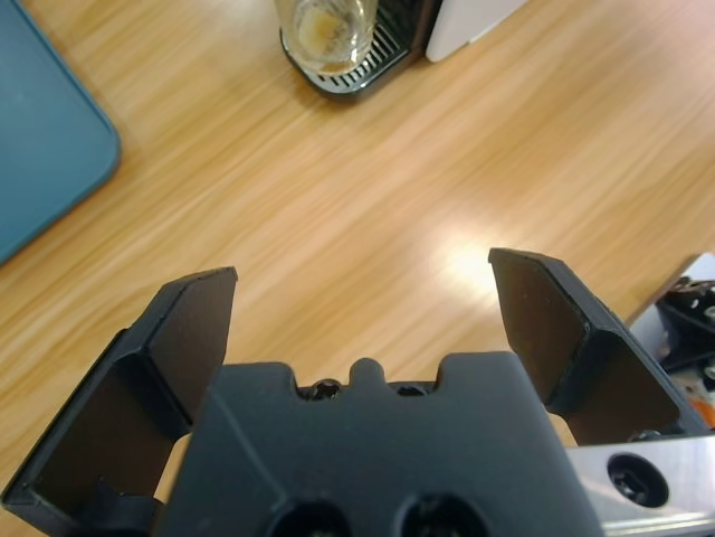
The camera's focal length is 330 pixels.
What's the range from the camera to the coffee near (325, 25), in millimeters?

199 mm.

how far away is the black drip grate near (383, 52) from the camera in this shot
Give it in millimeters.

251 mm.

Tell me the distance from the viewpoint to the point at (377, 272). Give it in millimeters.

270 mm.

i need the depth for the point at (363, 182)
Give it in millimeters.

272 mm.

